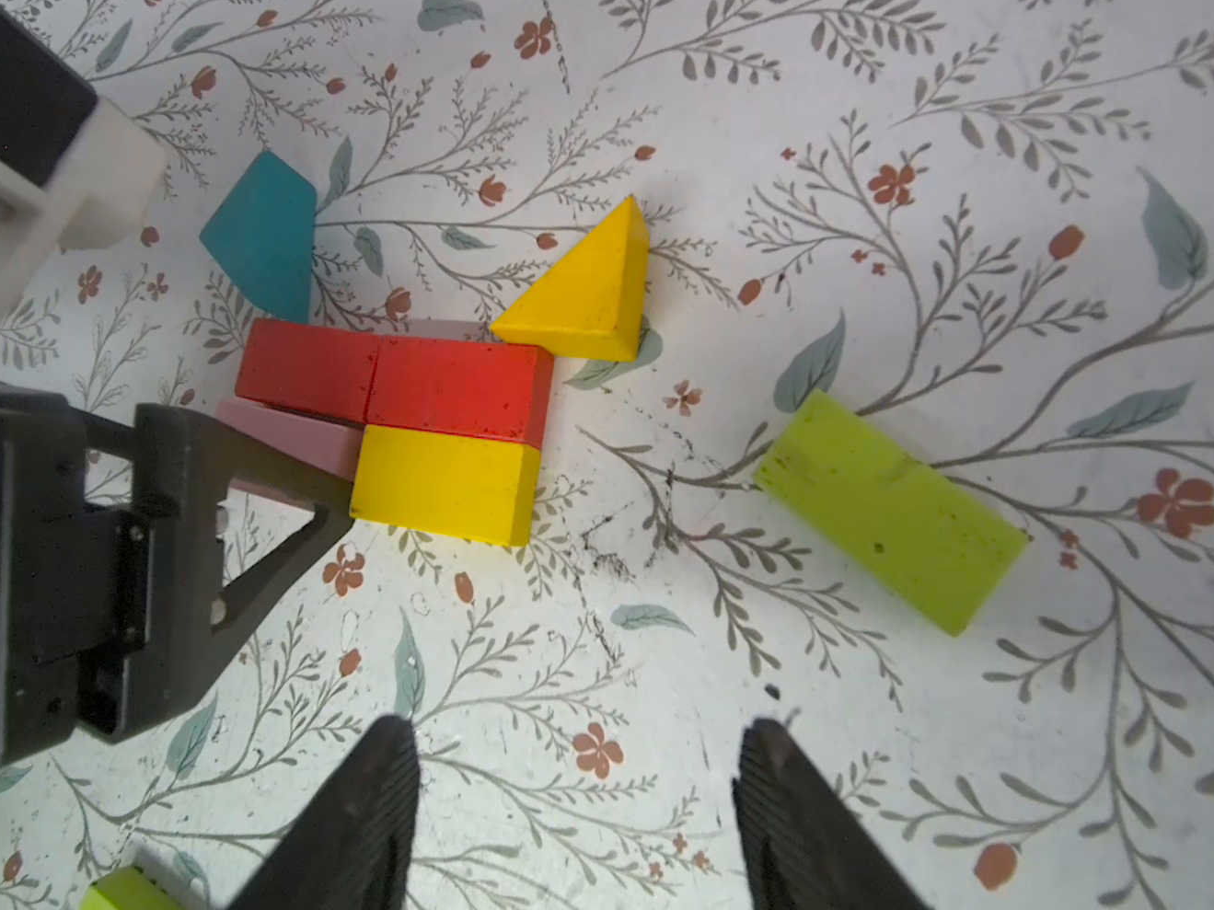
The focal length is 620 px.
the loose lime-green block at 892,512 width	2.9 centimetres
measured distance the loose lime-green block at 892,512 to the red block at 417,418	14.5 centimetres
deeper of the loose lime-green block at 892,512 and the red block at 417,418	the red block
